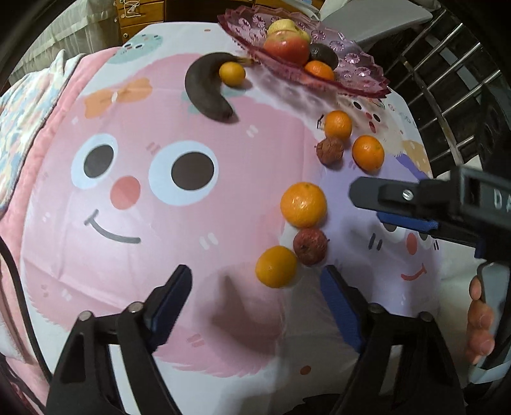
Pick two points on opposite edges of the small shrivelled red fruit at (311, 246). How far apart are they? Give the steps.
Physical size ≈ 3.3 cm
Endpoints: (302, 229), (320, 262)
Apparent size = √((320 − 302)² + (262 − 229)²) = 38 px
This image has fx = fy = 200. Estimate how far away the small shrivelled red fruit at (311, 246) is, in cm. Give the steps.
Distance = focal length × physical size / apparent size = 200 × 3.3 / 38 = 17.4 cm
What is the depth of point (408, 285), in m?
0.204
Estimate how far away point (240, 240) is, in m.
0.171
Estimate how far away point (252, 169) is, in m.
0.189
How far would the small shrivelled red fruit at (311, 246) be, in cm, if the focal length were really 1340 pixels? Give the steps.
Distance = focal length × physical size / apparent size = 1340 × 3.3 / 38 = 116.4 cm
